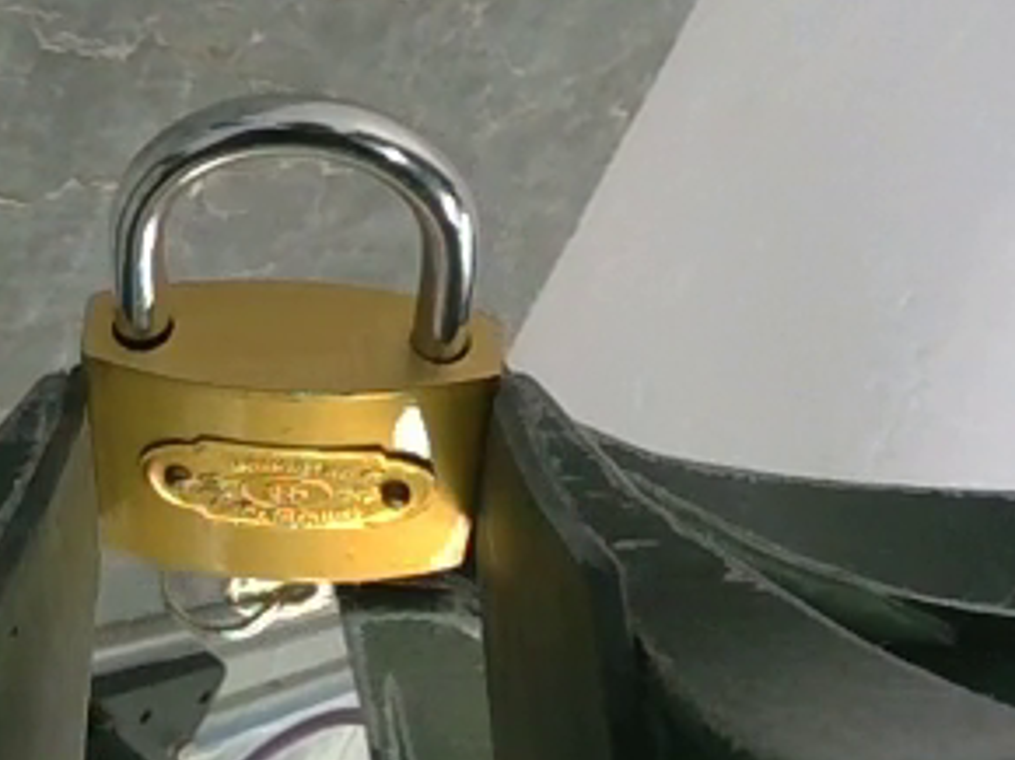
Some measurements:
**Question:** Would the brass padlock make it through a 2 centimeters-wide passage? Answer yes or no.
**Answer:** no

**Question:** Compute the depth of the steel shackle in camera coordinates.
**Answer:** around 13.6 centimeters

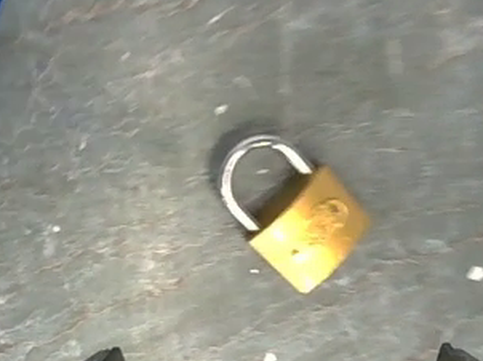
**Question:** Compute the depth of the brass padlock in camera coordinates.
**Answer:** around 23.7 centimeters

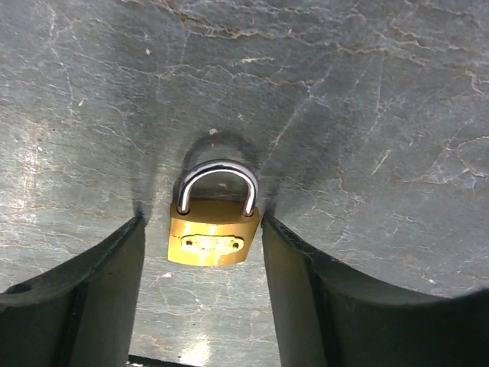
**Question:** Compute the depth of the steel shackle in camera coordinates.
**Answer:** around 12.2 centimeters

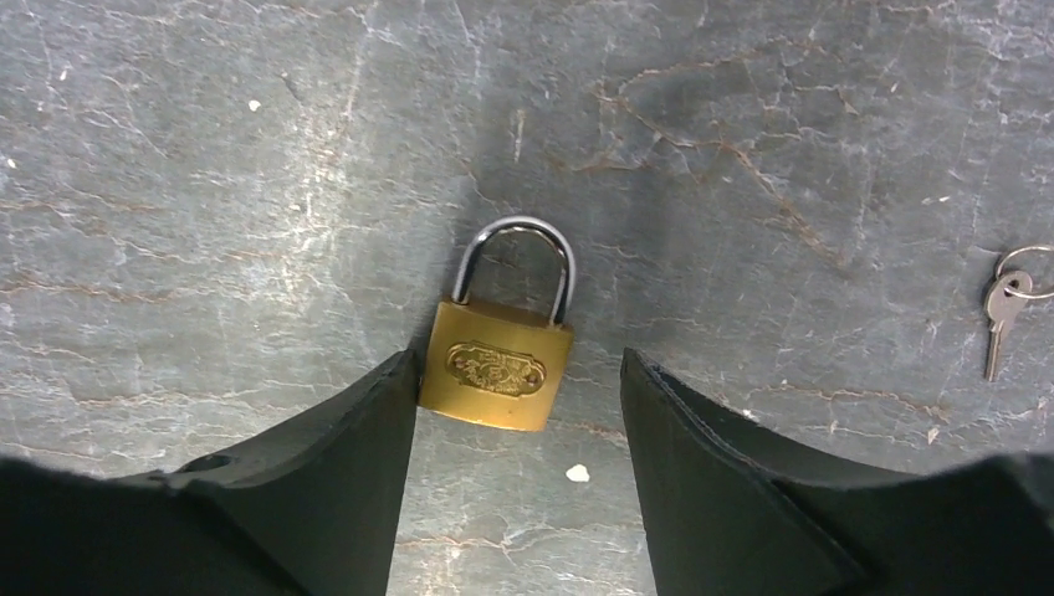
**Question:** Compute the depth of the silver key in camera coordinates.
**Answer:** around 15.3 centimeters

